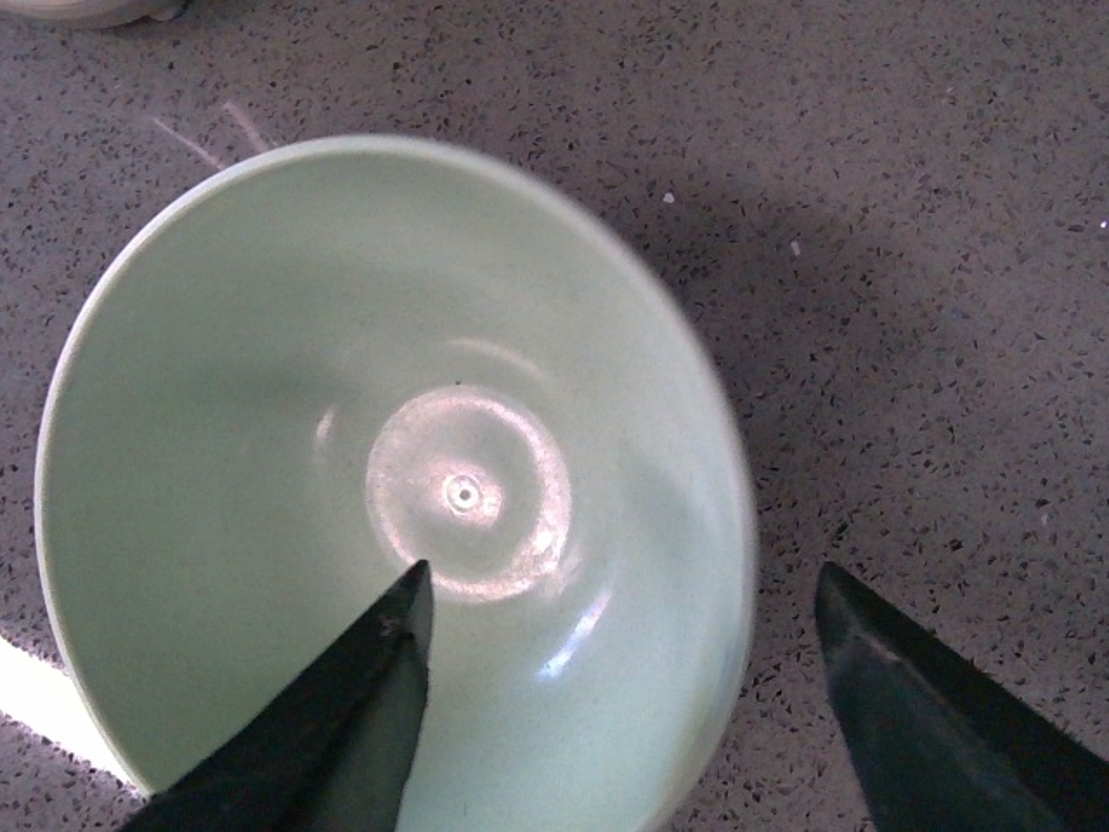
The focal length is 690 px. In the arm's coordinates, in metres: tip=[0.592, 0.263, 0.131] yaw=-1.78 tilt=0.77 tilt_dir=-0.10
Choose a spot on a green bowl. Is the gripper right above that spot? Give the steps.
Green bowl: at (371, 356)
Spot straight below the gripper: (613, 584)
Offset right in the picture ≈ -0.057 m
Offset up in the picture ≈ 0.052 m
Picture right, in the arm's axes = (cos(yaw), sin(yaw)) = (cos(-1.78), sin(-1.78)) = (-0.208, -0.978)
Picture up, in the arm's axes = (-sin(yaw), cos(yaw)) = (0.978, -0.208)
Move = offset right × picture right + offset up × picture up = -0.057 × (-0.208, -0.978) + 0.052 × (0.978, -0.208) = (0.063, 0.045) m
Goal = tip + move = (0.592, 0.263) + (0.063, 0.045) = (0.655, 0.308) m
Length of the move = √(0.063² + 0.045²) = 0.077 m
Lined up (within 0.02 m)? 0.077 ≥ 0.02, so no
